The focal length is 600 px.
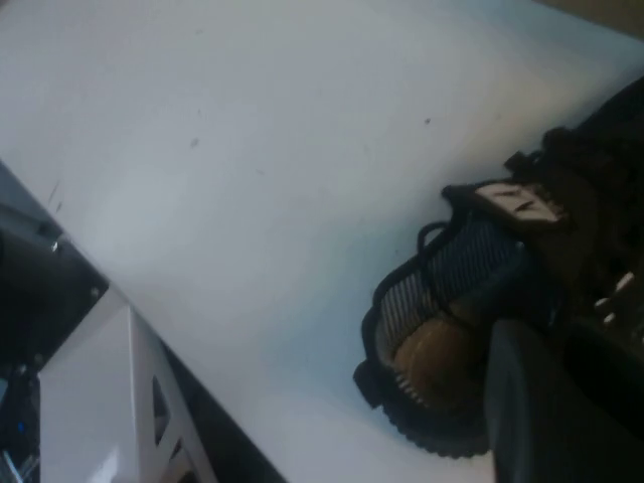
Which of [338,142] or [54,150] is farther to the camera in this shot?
[54,150]

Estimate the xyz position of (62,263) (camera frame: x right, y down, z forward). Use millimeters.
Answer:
(-195, 12, 474)

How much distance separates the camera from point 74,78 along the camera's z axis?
1.968 ft

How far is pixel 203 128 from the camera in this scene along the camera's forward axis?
499 mm

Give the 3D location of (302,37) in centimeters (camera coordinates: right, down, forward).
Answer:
(-0.9, -16.9, 48.7)

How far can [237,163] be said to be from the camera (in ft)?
1.54

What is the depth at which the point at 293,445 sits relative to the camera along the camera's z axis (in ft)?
1.21

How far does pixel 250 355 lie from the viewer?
1.327ft

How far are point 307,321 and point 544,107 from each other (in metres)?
0.20

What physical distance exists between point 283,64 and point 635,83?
0.843 feet

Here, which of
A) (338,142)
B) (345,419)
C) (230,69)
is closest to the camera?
(345,419)

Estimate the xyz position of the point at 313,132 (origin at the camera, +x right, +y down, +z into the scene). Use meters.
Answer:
(0.000, -0.086, 0.448)

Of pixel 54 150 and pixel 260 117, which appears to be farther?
pixel 54 150

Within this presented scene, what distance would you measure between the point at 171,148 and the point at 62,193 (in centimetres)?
11.8

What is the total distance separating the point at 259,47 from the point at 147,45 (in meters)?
0.13

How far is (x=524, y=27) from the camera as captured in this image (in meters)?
0.40

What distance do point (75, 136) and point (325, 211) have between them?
28.5 cm

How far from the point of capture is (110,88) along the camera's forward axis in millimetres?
571

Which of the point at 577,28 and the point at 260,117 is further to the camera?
the point at 260,117

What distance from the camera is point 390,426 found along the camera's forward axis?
34.9 cm

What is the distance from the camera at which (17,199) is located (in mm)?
583

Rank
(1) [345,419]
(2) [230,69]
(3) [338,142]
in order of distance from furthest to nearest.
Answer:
(2) [230,69]
(3) [338,142]
(1) [345,419]

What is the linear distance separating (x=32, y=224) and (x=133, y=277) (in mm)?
136
